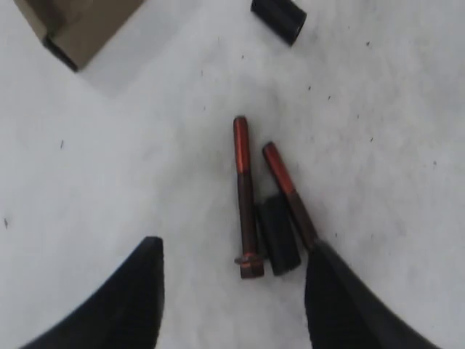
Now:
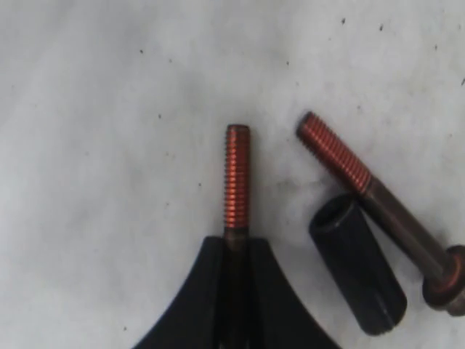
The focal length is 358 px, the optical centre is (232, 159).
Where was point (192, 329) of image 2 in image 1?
on the gripper
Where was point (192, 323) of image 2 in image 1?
on the gripper
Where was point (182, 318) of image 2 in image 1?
on the gripper
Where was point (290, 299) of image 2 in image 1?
on the gripper
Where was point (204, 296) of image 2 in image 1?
on the gripper
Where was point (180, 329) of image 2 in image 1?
on the gripper
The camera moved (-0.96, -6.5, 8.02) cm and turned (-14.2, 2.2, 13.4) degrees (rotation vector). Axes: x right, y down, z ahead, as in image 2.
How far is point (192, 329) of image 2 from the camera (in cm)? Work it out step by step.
Match in image 1: it moves with the camera, so can't triangulate
Depth ≈ 7.5 cm
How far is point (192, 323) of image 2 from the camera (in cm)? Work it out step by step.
Match in image 1: it moves with the camera, so can't triangulate
Depth ≈ 7.6 cm
